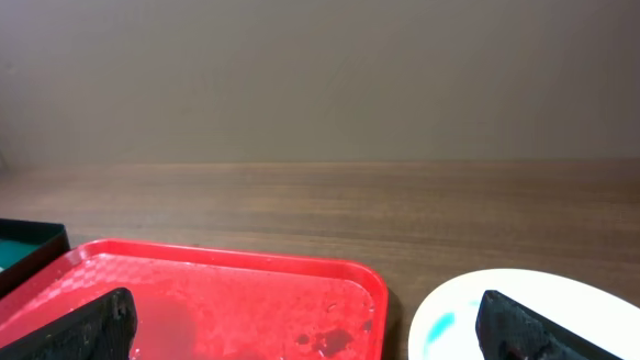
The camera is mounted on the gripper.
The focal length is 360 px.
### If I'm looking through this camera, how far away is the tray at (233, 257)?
About 401 millimeters.

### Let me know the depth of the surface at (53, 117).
Roughly 756 millimeters.

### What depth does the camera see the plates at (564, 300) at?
That's 291 millimeters.

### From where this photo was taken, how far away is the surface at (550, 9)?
471 millimeters from the camera.

